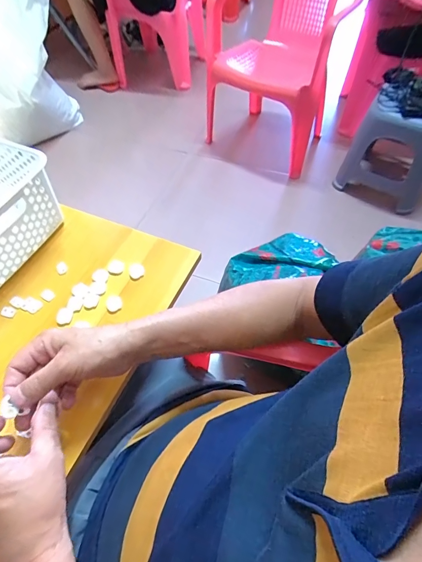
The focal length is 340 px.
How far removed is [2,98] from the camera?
4.520 ft

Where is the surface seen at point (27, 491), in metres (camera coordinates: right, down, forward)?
(-0.149, 0.172, 0.267)

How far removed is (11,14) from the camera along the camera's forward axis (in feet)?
4.173

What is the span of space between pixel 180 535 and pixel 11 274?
416mm

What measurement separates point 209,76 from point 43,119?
2.291ft

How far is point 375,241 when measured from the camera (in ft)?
2.673

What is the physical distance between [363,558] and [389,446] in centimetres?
5.8

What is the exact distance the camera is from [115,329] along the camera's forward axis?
0.360 m

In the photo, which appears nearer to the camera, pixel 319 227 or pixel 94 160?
pixel 319 227

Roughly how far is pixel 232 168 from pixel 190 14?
808mm

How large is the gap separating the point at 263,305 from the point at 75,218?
36.1 cm

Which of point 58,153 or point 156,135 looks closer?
point 156,135

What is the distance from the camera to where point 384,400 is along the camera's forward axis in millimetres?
205

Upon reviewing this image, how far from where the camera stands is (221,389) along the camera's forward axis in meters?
0.484

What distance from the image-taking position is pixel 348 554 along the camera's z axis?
0.489 ft

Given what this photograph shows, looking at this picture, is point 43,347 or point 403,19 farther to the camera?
point 403,19

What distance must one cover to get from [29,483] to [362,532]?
9.99 inches

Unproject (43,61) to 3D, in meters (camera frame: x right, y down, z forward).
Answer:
(-0.632, -0.829, 1.347)

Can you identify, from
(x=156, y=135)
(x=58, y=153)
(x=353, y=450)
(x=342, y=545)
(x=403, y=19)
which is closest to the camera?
(x=342, y=545)

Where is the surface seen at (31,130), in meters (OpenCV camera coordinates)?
(-0.748, -0.625, 1.467)

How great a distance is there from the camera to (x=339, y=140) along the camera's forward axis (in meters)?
1.479

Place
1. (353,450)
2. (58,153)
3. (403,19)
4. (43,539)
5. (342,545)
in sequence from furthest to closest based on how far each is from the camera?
(58,153) > (403,19) > (43,539) > (353,450) > (342,545)

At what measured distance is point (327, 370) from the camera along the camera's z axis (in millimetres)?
262
